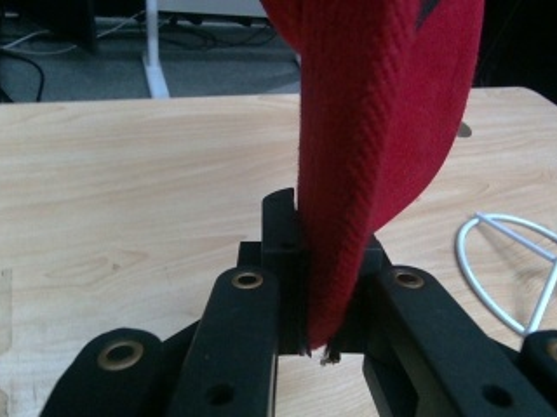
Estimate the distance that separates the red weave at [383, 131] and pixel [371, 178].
9 millimetres.

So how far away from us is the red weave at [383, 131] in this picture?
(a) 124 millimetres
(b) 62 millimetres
(b)

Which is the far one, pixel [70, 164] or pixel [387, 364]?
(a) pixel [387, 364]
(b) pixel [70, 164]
(b)

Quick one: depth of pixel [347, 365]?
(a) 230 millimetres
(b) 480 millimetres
(a)

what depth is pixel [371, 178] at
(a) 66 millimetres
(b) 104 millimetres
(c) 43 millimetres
(a)

